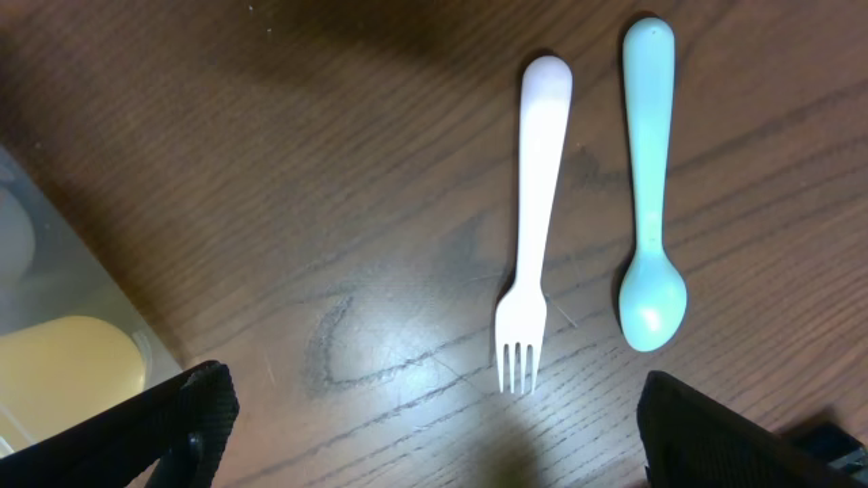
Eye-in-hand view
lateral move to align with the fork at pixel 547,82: 50 millimetres to the right
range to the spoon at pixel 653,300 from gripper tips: 159 millimetres
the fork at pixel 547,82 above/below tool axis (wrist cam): 55 millimetres up
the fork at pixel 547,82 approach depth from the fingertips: 129 millimetres
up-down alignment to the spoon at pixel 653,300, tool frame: 42 millimetres down
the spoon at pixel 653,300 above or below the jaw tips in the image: above
